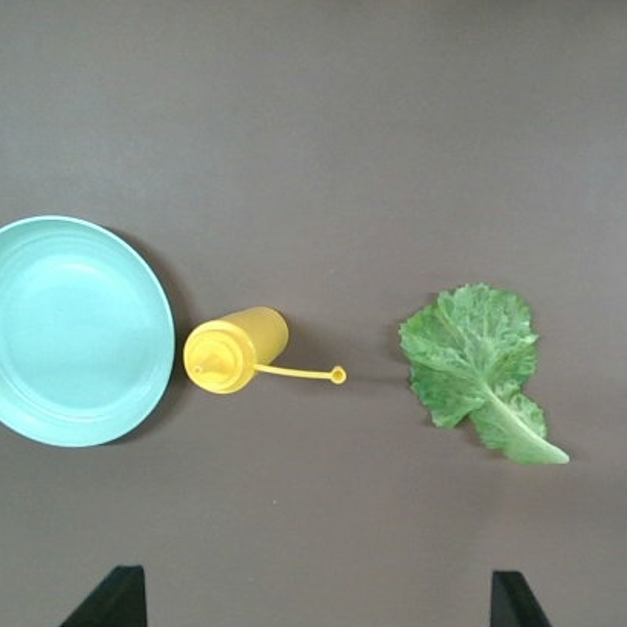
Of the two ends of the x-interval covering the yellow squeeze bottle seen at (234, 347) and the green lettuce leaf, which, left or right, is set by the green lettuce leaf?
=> right
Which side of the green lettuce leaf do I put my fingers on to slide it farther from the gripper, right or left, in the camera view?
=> left
